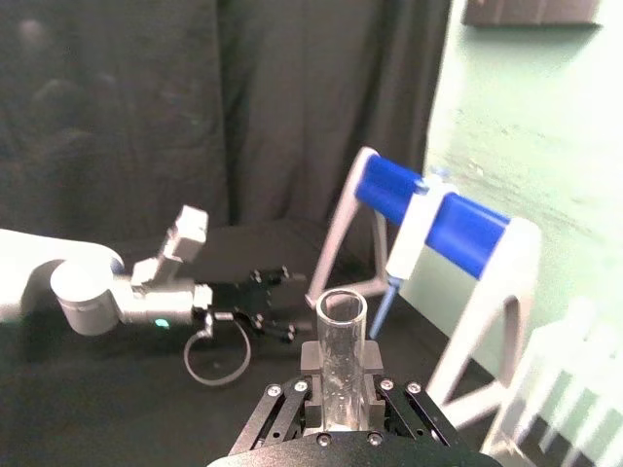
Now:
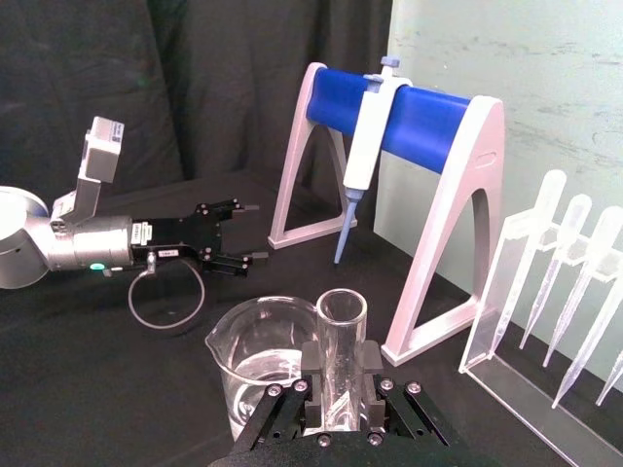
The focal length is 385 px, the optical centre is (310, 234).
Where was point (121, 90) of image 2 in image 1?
[185, 145]
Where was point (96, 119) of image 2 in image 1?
[186, 209]
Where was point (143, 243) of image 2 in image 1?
[204, 307]
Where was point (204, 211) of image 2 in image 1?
[258, 279]
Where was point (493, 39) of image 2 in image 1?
[533, 129]
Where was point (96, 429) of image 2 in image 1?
out of view
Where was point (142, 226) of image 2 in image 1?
[203, 288]
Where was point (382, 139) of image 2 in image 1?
[426, 237]
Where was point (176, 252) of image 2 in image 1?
[230, 315]
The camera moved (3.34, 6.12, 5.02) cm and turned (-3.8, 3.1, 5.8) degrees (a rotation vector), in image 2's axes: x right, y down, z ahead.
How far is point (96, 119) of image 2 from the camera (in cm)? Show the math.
Match in image 1: (186, 209)
Lens distortion: small
Without the rotation = (186, 209) rotated by (3.8, -3.1, -5.8) degrees = (159, 197)
Shift in y = 197 - 119 = 78 px
Pixels from centre = 197 - 234 = -37 px
Depth = (focal length * move down - pixels from centre * move ahead) / shift = (385 * 6.12 - (-37) * 5.02) / 78 = (2356.2 - (-185.74)) / 78 = 2541.94 / 78 = 32.6 cm
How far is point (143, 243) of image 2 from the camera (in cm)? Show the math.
Match in image 1: (204, 307)
Lens distortion: small
Without the rotation = (204, 307) rotated by (3.8, -3.1, -5.8) degrees = (189, 293)
Shift in y = 293 - 243 = 50 px
Pixels from centre = 293 - 234 = 59 px
Depth = (focal length * move down - pixels from centre * move ahead) / shift = (385 * 6.12 - 59 * 5.02) / 50 = (2356.2 - 296.18) / 50 = 2060.02 / 50 = 41.2 cm
